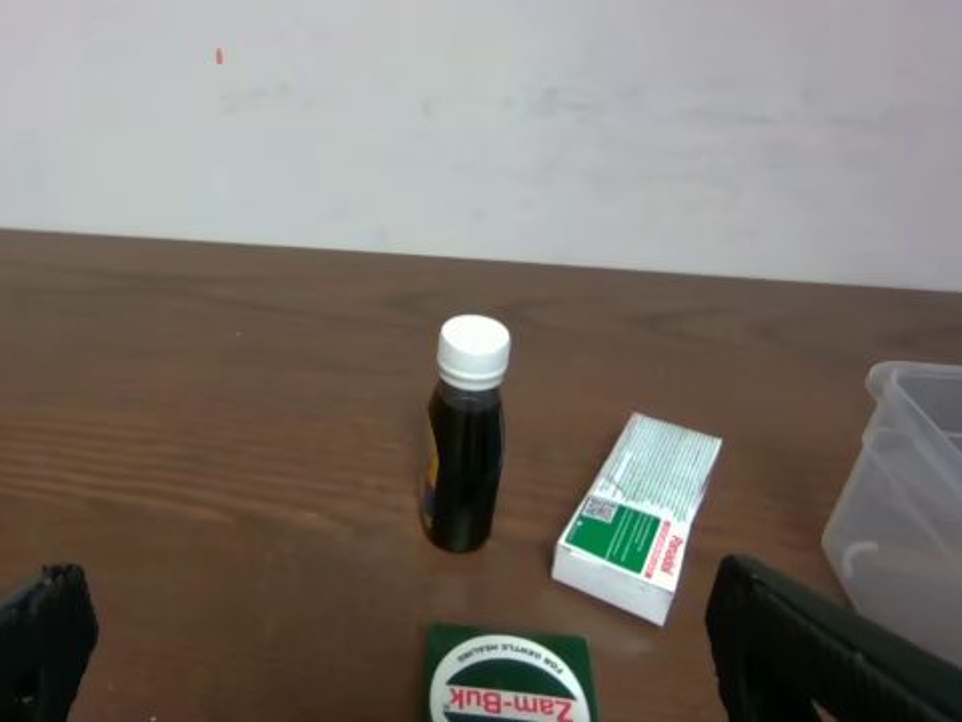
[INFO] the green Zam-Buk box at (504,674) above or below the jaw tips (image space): below
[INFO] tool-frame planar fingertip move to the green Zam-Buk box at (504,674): 4.4 cm to the right / 13.4 cm down
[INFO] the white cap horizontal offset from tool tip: 3.6 cm to the right
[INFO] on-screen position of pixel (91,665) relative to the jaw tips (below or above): below
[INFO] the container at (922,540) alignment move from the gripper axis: 21.0 cm to the right / 10.1 cm down
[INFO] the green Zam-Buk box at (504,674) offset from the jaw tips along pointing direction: 9.1 cm
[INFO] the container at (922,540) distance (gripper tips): 26.5 cm
